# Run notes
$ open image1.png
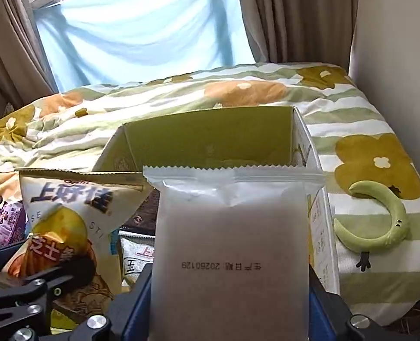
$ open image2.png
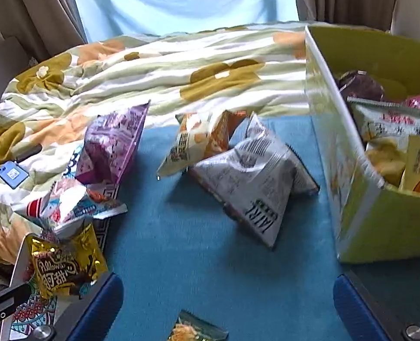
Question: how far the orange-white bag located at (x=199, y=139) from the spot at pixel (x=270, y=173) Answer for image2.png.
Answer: 10.2 cm

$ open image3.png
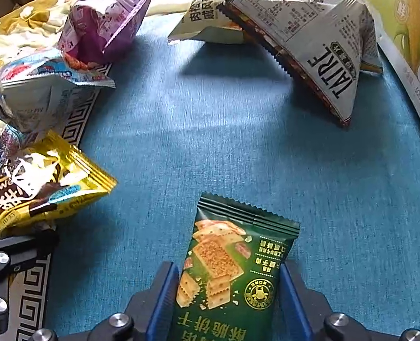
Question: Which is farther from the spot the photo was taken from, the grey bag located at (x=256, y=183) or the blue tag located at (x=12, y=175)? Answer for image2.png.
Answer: The blue tag

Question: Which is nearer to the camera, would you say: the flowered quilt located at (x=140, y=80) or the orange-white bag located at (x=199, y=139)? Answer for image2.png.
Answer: The orange-white bag

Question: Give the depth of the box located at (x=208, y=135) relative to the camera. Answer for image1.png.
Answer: 36.2 cm

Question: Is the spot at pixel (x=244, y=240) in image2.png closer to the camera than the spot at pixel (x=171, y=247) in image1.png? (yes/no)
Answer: No

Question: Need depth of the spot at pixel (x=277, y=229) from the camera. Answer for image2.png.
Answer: 24.8 cm

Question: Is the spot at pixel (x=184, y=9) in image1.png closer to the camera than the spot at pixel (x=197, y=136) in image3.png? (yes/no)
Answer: No

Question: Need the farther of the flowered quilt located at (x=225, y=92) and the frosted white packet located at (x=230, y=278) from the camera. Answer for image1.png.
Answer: The flowered quilt

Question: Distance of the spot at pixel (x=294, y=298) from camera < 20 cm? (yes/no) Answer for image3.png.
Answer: Yes

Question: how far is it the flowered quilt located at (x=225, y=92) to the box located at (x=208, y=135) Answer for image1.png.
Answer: 59.8 cm

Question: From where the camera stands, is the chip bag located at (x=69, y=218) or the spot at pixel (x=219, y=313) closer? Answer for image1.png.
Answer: The spot at pixel (x=219, y=313)

